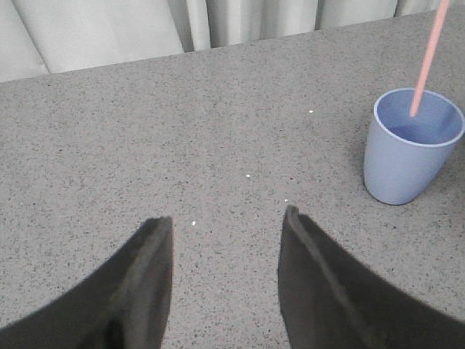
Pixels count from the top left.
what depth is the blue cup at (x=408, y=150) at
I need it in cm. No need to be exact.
37 cm.
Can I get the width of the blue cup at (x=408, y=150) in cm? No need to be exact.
7 cm.
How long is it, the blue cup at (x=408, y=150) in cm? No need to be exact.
12 cm.
